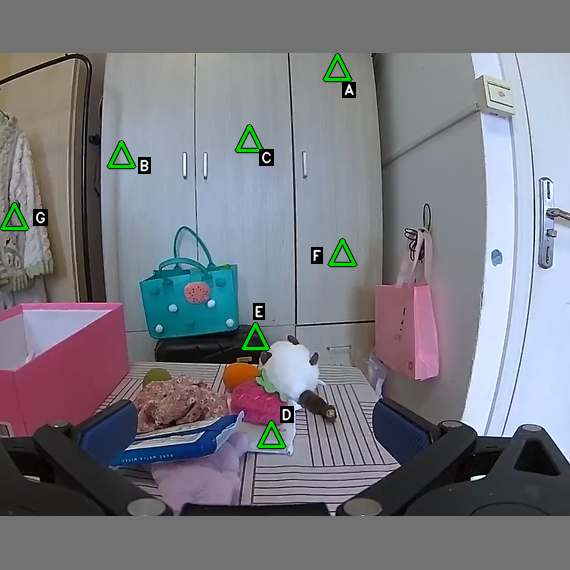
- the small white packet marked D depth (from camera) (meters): 0.33
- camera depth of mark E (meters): 1.13
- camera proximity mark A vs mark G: mark G
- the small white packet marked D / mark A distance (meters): 1.33
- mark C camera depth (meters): 1.20
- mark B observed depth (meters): 1.13
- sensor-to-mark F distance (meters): 1.32
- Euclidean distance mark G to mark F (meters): 1.19
